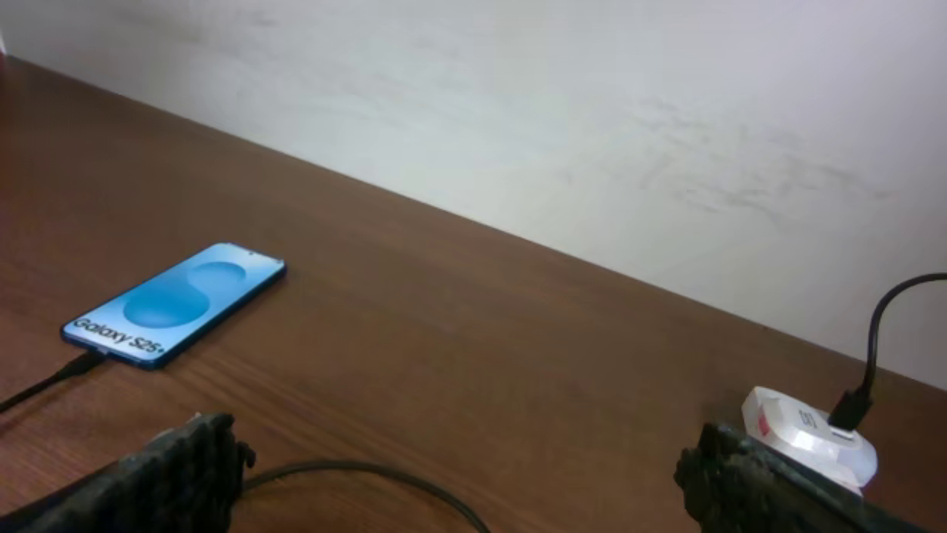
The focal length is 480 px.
Project the fingertip-to-phone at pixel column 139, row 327 vector onto the approach axis: how long is it (cm)? Use a full sentence.
Answer: Looking down the gripper's axis, the fingertips are behind the phone by 21.1 cm.
